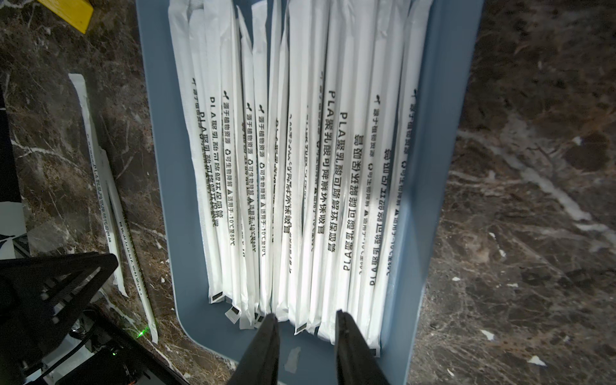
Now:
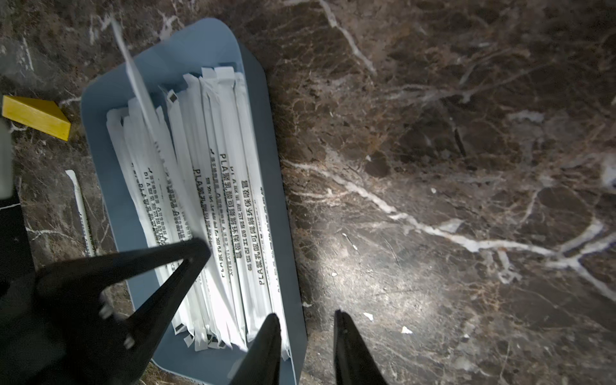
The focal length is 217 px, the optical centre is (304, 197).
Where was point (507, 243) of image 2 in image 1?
out of view
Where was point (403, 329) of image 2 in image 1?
[533, 359]
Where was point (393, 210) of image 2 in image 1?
[586, 217]
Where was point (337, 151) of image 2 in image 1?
[528, 122]
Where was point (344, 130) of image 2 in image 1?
[552, 92]
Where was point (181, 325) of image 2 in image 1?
[220, 294]
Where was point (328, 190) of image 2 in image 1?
[490, 172]
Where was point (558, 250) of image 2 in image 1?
out of view
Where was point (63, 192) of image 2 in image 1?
[70, 105]
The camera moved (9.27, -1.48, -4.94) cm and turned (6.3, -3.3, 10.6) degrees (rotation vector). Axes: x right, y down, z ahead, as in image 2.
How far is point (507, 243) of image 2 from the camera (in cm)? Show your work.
Match in image 1: out of view, so can't triangulate
Depth ≈ 13.3 cm
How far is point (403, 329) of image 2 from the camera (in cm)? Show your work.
Match in image 1: (533, 359)
Lens distortion: small, but non-square pixels can throw off triangulation
Depth ≈ 16.8 cm
